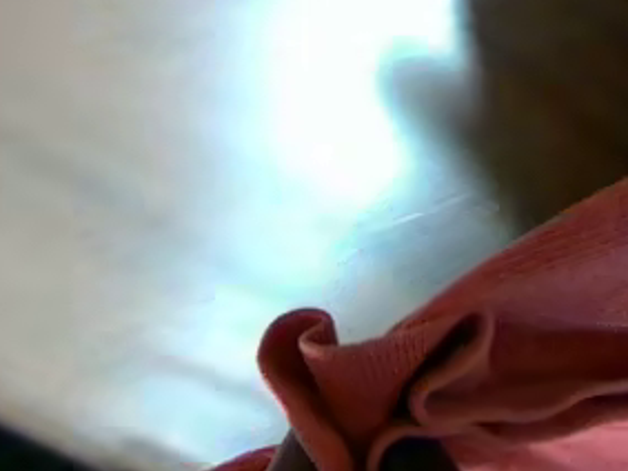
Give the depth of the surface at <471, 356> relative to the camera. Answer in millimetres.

Looks like 100 mm.

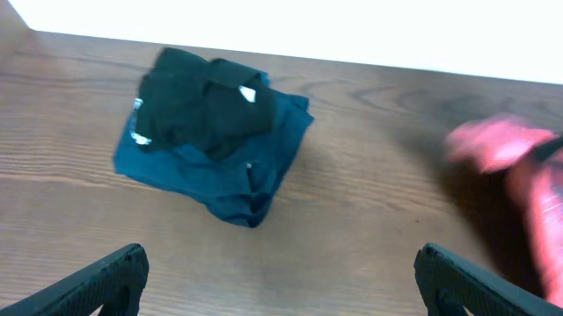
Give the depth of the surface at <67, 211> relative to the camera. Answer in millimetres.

Looks like 444 mm.

